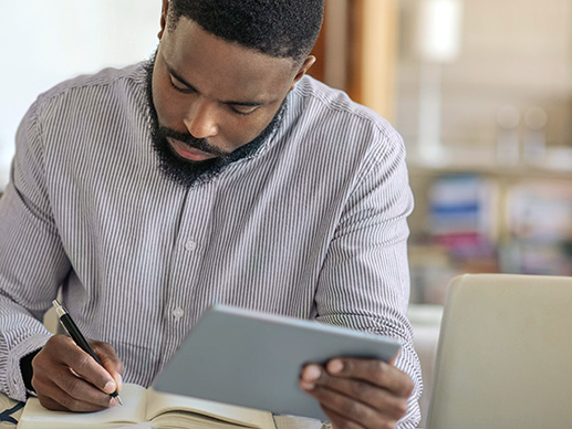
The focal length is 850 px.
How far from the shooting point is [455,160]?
4660mm

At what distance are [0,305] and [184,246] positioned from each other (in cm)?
30

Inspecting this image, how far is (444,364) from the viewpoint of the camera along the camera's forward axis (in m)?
1.17

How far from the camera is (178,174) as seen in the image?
4.40 ft

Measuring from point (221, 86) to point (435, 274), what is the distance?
356 centimetres

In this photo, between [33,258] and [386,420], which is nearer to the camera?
[386,420]

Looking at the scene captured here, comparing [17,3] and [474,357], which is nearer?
[474,357]

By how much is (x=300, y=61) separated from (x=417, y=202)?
3595mm

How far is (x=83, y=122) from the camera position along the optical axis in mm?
1411

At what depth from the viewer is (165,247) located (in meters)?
1.34

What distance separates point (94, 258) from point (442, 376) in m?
0.57

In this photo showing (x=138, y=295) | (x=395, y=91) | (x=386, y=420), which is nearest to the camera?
(x=386, y=420)

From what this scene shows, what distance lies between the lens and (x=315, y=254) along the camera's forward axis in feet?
4.29

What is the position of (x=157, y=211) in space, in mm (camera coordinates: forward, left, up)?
(1345, 203, 4)

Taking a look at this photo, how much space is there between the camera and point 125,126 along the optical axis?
4.62ft

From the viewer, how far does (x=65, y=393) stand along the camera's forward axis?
1.02 m

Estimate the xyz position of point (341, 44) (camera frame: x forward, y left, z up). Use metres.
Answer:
(3.93, -0.25, 0.78)

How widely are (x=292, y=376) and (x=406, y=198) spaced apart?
58 cm

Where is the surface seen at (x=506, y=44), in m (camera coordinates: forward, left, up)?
(4.75, -1.21, 0.94)

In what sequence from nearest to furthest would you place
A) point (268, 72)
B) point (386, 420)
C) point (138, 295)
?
point (386, 420), point (268, 72), point (138, 295)

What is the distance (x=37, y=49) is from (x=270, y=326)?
9.71 ft

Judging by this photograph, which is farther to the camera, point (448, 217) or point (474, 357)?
point (448, 217)

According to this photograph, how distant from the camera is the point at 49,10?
354cm
